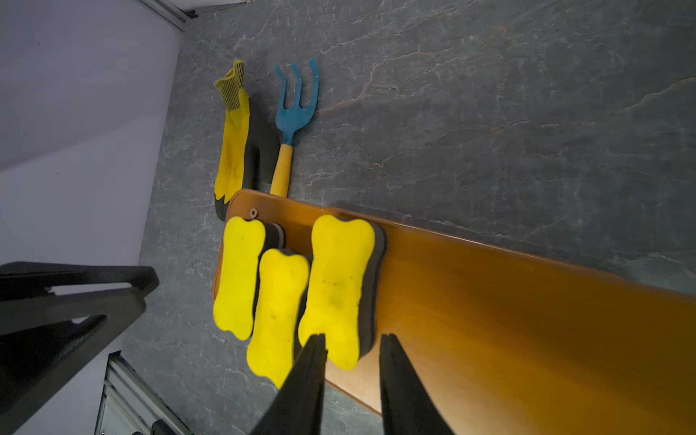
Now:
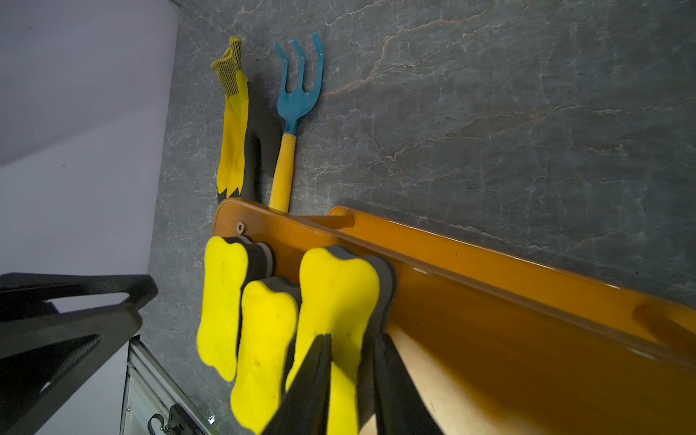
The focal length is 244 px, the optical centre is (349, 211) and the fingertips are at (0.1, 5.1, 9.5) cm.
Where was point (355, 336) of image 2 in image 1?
[356, 277]
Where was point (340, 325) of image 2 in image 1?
[345, 271]
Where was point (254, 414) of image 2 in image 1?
[269, 361]
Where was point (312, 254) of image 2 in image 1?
[322, 219]
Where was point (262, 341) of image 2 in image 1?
[278, 297]
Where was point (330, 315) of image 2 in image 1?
[336, 265]
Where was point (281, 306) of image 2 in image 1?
[295, 265]
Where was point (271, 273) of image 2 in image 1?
[282, 246]
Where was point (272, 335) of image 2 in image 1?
[287, 290]
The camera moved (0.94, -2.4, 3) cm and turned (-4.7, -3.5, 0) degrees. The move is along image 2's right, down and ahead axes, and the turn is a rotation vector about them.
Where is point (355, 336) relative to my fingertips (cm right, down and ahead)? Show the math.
Same point in image 1: (356, 277)
Lens distortion: small
With the camera's turn undone = (356, 277) rotated by (4.7, 3.5, 0) degrees = (371, 256)
Disparity in y = 256 − 336 = -80 px
Pixels from centre = 256 − 211 = 45 px
Depth = (focal length × move down − pixels from centre × move ahead) ÷ disparity = (244 × (-2.4) − 45 × 3) ÷ (-80) = (-585.6 − 135) ÷ (-80) = -720.6 ÷ (-80) = 9.0 cm
Right of the camera ≈ 0.2 cm
Down from the camera ≈ 4.3 cm
From the fingertips = (right, down, depth) − fingertips = (0.2, 4.3, 9.0) − (0.1, 5.1, 9.5) = (0.1, -0.8, -0.5) cm
Would closing now pinch that exact spot? yes
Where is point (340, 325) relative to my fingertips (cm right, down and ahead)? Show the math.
Same point in image 1: (345, 271)
Lens distortion: small
With the camera's turn undone = (345, 271) rotated by (4.7, 3.5, 0) degrees = (360, 250)
Disparity in y = 250 − 325 = -75 px
Pixels from centre = 250 − 211 = 39 px
Depth = (focal length × move down − pixels from centre × move ahead) ÷ disparity = (244 × (-2.4) − 39 × 3) ÷ (-75) = (-585.6 − 117) ÷ (-75) = -702.6 ÷ (-75) = 9.4 cm
Right of the camera ≈ -0.3 cm
Down from the camera ≈ 4.1 cm
From the fingertips = (right, down, depth) − fingertips = (-0.3, 4.1, 9.4) − (0.1, 5.1, 9.5) = (-0.4, -1.0, -0.1) cm
Would closing now pinch that exact spot? yes
